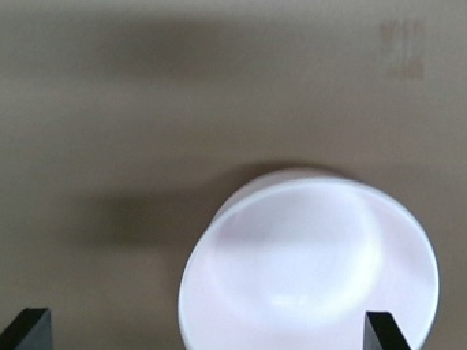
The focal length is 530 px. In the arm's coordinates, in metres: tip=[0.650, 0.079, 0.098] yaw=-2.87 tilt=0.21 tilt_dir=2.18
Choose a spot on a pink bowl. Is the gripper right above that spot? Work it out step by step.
Pink bowl: pixel (307, 291)
Going straight down, the gripper lands at: (207, 185)
Error right in the image: about 0.051 m
Error up in the image: about -0.062 m
Image right, in the arm's axes = (cos(yaw), sin(yaw)) = (cos(-2.87), sin(-2.87)) = (-0.963, -0.268)
Image up, in the arm's axes = (-sin(yaw), cos(yaw)) = (0.268, -0.963)
Move = error right * image right + error up * image up = 0.051 * (-0.963, -0.268) + (-0.062) * (0.268, -0.963) = (-0.066, 0.046) m
Goal = tip + move = (0.650, 0.079) + (-0.066, 0.046) = (0.584, 0.125) m
Distance to move = sqrt((-0.066)^2 + 0.046^2) = 0.080 m
Lined up (within 0.02 m)? 0.080 >= 0.02, so no
